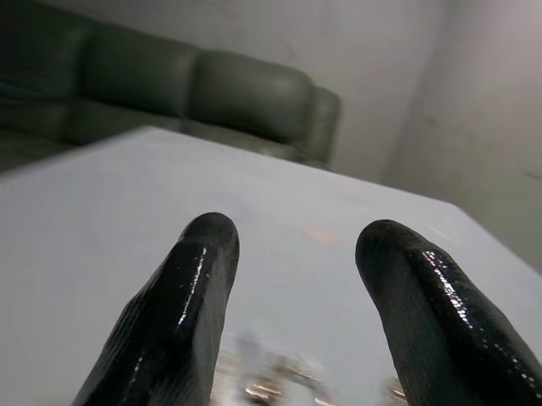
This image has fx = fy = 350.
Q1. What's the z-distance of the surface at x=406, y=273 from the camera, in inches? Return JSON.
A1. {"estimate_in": 3.0}

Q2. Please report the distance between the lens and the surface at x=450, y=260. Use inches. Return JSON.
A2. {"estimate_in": 2.9}

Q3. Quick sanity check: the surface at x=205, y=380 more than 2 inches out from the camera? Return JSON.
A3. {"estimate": true}

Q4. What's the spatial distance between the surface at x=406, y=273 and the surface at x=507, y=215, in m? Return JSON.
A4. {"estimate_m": 1.038}

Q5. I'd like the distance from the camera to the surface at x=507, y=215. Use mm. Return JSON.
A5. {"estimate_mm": 927}

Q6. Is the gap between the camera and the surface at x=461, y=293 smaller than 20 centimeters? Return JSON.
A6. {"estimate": true}

